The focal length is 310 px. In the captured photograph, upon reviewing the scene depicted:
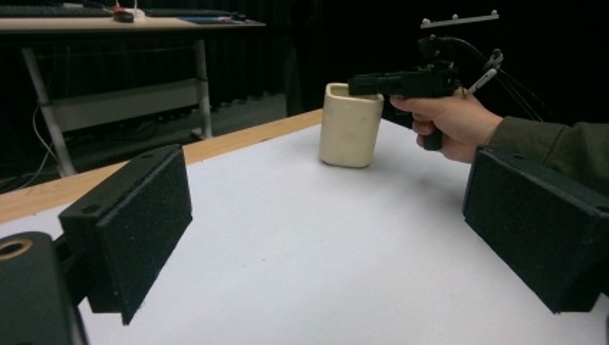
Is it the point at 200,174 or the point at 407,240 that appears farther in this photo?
the point at 200,174

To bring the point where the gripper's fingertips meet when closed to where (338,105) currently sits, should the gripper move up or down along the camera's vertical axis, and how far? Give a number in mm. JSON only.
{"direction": "up", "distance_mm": 93}

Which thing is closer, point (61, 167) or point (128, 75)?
point (61, 167)

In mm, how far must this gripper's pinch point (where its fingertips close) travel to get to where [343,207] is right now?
285

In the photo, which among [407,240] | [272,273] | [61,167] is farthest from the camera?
[61,167]

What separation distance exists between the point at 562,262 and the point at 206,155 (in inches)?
19.23

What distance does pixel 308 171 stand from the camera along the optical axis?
1.513 feet

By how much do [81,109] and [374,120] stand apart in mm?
1530

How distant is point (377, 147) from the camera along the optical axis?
551 millimetres

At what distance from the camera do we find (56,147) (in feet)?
4.58

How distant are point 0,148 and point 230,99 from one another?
1.48 metres

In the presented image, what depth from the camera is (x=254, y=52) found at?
8.239 feet

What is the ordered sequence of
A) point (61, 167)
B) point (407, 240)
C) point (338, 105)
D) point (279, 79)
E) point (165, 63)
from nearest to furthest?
point (407, 240) → point (338, 105) → point (61, 167) → point (165, 63) → point (279, 79)

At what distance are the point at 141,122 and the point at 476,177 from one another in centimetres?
231.5

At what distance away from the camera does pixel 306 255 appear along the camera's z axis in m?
0.32

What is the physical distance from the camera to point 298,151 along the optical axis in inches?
20.19

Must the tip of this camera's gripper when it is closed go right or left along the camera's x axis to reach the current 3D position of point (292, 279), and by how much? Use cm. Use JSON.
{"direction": "left", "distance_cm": 2.1}

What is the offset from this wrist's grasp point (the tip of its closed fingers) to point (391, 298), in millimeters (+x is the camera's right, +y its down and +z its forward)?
(67, 110, 165)

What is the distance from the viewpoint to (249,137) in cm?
58.1

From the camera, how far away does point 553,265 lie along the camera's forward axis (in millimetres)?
73

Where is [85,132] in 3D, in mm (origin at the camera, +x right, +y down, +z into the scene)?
(-1330, -242, 1878)

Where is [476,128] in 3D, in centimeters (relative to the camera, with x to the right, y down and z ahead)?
(19.7, -5.1, 35.7)

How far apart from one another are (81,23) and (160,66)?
3.352ft

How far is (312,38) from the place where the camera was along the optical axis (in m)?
1.43

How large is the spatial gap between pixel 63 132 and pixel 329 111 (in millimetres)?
1950

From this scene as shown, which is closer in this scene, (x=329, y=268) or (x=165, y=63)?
(x=329, y=268)

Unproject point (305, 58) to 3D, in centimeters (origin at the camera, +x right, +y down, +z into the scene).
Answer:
(0.3, -55.8, 151.8)
